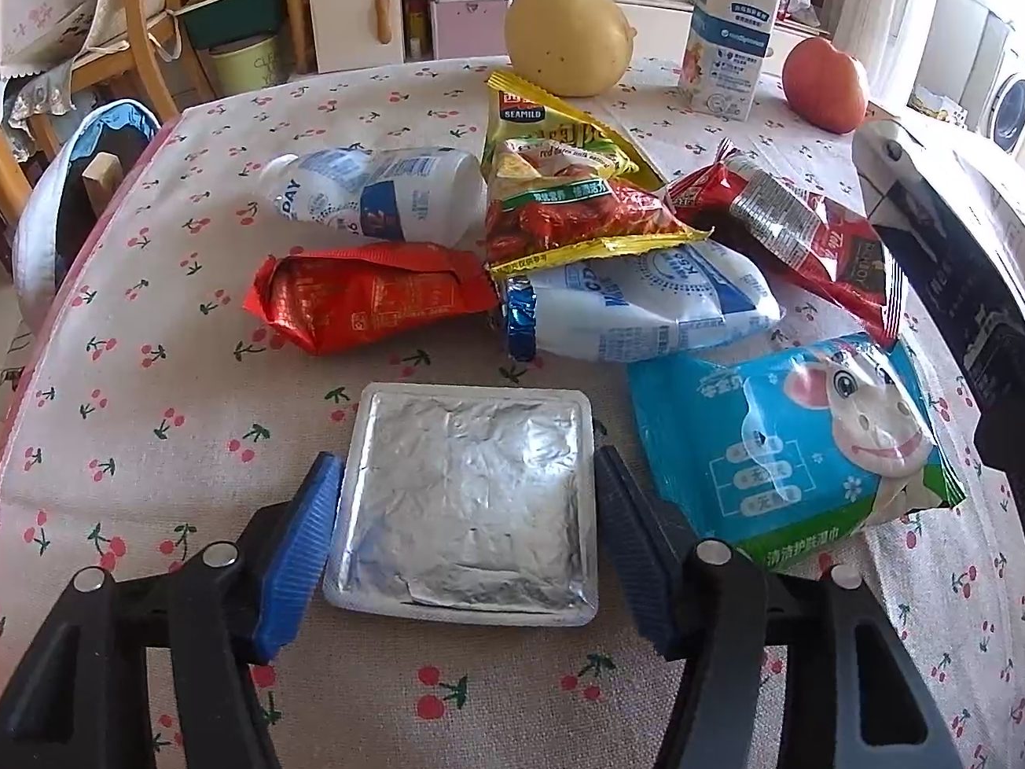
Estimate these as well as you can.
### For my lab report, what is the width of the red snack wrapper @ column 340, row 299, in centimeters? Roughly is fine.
3 centimeters

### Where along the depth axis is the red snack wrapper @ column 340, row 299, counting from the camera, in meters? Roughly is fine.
0.14 meters

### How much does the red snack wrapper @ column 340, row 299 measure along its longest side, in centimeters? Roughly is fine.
7 centimeters

